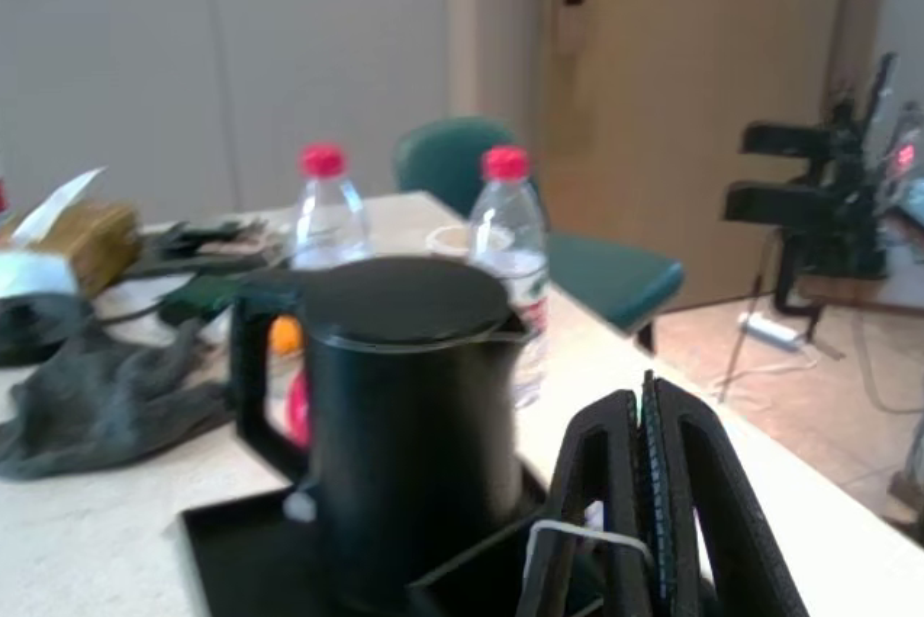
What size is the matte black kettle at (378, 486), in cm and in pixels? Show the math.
Real span ≈ 21.4 cm
Edge pixels: (378, 259), (378, 613)
Apparent span = 613 − 259 = 354 px
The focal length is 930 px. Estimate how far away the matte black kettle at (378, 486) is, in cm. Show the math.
Depth = focal length × real span / apparent span = 930 × 21.4 / 354 = 56.2 cm
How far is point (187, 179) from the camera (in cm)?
200.9
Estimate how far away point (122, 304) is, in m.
0.959
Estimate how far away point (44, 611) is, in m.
0.572
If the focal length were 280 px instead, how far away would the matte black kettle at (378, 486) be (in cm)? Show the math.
Depth = focal length × real span / apparent span = 280 × 21.4 / 354 = 16.9 cm
